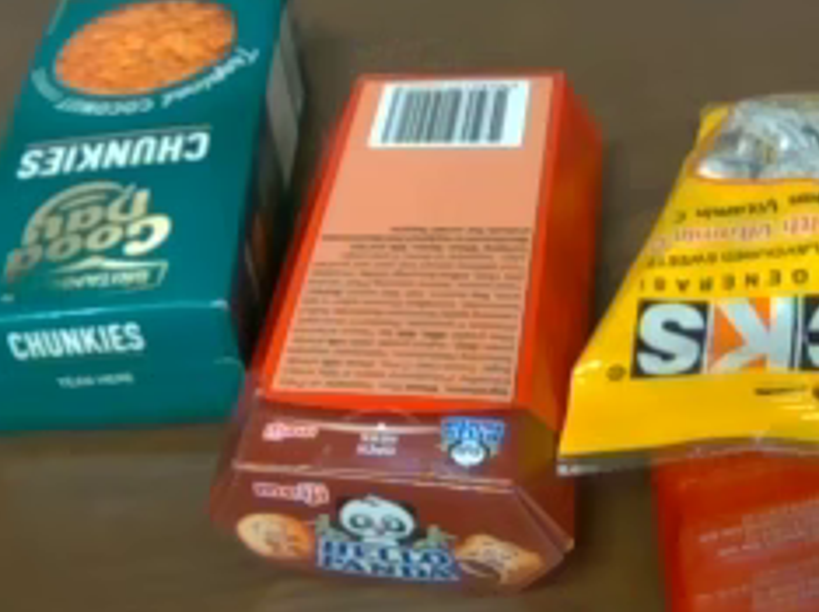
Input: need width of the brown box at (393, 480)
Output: 7.0 cm
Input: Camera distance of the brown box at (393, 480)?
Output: 23.2 cm
